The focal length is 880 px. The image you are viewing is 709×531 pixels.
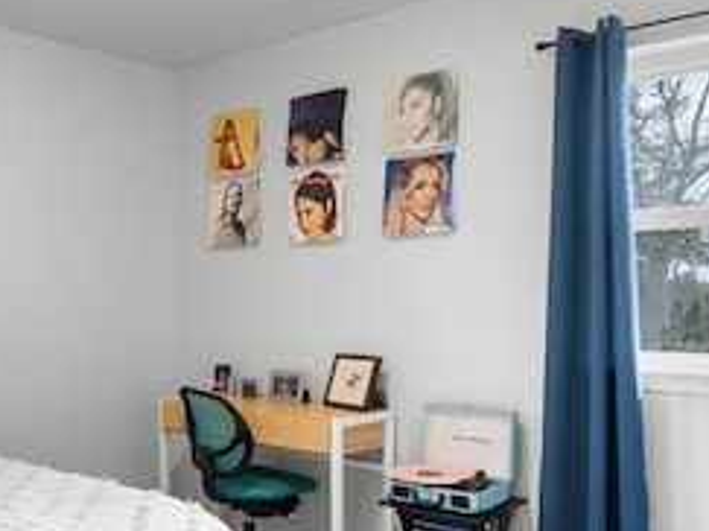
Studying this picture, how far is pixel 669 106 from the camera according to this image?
337cm

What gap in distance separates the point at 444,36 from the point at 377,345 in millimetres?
1306

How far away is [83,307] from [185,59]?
1369 mm

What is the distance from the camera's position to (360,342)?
3912mm

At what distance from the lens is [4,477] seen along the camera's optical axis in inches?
100

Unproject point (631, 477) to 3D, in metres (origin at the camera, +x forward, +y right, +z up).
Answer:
(3.10, 0.89, -0.70)

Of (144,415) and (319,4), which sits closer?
(319,4)

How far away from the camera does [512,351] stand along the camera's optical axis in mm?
3532

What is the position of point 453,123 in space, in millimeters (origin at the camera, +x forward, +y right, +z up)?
(3684, 369, 562)

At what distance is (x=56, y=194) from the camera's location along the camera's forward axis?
13.1 feet

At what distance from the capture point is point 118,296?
4.27 meters

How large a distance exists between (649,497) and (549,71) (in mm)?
1560

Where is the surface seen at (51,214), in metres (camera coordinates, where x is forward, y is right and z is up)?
(3.97, -1.43, 0.24)

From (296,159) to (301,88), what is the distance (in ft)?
1.07

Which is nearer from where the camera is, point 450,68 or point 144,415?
point 450,68

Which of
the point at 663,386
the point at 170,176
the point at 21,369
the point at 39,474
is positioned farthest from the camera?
the point at 170,176

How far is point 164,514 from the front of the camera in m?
2.20

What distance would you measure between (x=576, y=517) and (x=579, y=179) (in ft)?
3.91

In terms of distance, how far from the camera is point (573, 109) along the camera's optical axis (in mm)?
3327

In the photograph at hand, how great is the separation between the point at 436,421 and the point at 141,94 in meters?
2.21

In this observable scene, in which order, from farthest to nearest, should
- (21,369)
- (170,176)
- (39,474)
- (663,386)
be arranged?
(170,176)
(21,369)
(663,386)
(39,474)

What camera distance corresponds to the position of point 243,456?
3.63 metres
